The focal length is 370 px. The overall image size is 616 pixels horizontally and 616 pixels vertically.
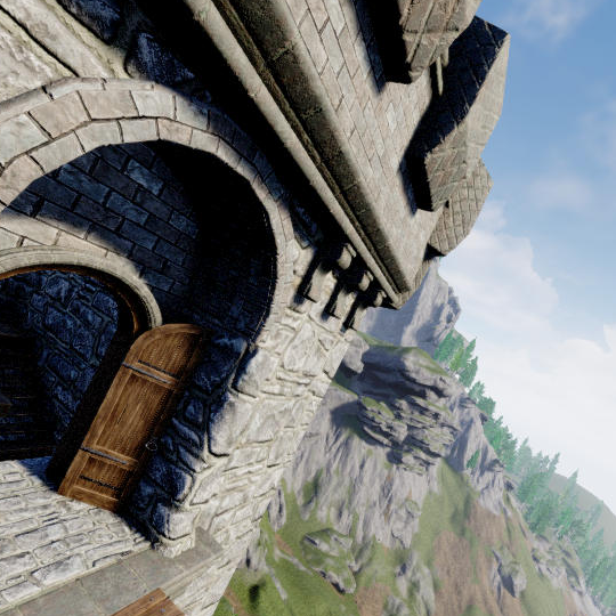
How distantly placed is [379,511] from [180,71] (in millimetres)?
86133

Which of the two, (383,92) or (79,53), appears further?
(383,92)

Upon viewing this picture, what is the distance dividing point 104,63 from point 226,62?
0.68m

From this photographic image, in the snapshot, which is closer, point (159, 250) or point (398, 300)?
point (159, 250)

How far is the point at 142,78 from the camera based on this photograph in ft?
7.69

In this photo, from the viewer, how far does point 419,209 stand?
600cm

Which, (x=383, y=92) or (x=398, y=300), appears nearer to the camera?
(x=383, y=92)

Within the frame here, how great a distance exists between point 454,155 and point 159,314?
4341 mm

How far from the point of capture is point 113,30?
214 centimetres

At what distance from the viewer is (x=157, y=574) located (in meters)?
3.94

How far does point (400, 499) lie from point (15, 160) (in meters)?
89.1

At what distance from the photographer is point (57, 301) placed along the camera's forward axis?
28.7 ft

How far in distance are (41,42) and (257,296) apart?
2.88 metres

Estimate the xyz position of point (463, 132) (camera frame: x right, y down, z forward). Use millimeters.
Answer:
(1951, -2170, 4706)

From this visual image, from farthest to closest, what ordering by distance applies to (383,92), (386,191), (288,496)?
(288,496), (386,191), (383,92)

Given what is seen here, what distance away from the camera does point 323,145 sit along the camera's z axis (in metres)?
3.35

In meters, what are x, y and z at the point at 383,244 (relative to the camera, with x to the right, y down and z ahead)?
(1.10, -0.89, 5.33)

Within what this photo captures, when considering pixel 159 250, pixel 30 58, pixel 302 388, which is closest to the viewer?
pixel 30 58

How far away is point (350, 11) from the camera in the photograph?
292cm

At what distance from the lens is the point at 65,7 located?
6.36 ft

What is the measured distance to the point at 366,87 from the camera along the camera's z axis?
11.4 feet

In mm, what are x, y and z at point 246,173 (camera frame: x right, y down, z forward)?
(-523, -1136, 3222)

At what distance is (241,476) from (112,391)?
7.89 ft
